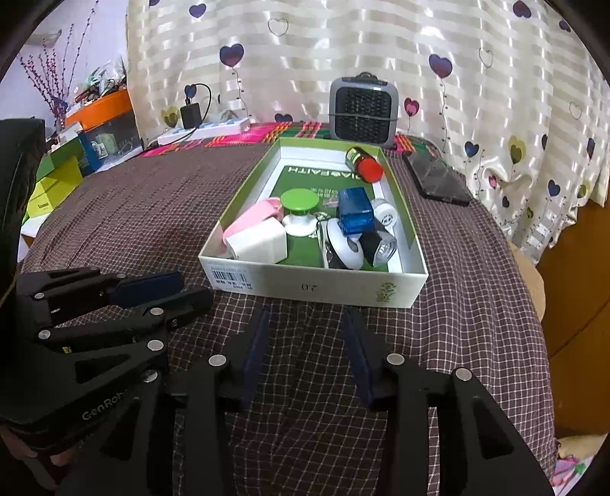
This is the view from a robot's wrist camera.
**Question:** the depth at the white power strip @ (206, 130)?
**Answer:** Roughly 0.463 metres.

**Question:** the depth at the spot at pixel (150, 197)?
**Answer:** Roughly 0.276 metres.

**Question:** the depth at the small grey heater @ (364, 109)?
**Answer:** Roughly 0.320 metres.

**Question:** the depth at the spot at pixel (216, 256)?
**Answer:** Roughly 0.157 metres.

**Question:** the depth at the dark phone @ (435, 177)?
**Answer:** Roughly 0.283 metres.

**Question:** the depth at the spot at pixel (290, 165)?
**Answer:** Roughly 0.305 metres.

